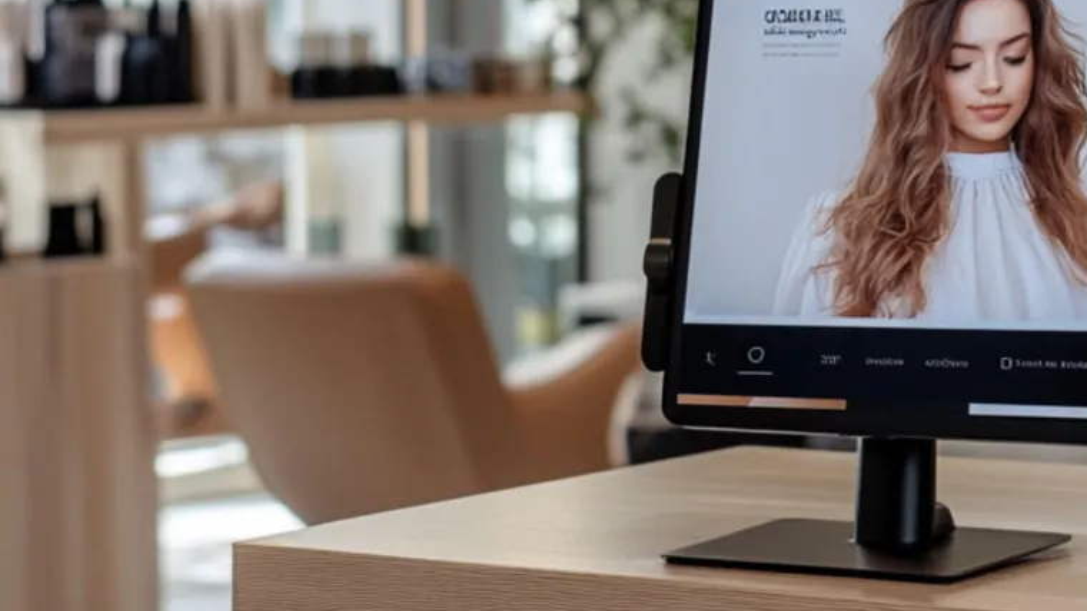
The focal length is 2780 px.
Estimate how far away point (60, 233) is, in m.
4.574
